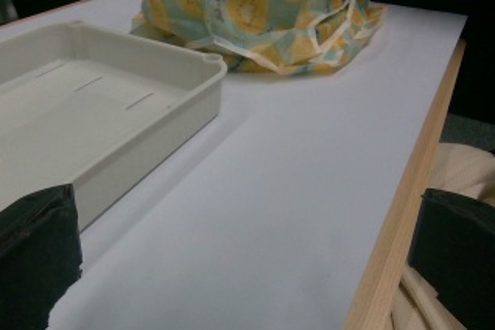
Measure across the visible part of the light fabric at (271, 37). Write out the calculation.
Real size ≈ 23.3 cm
Opposite edges: (154, 37), (369, 37)
Size in pixels = 369 − 154 = 215 px
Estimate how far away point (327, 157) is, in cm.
24.3
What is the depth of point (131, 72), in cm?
32.3
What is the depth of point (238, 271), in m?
0.18
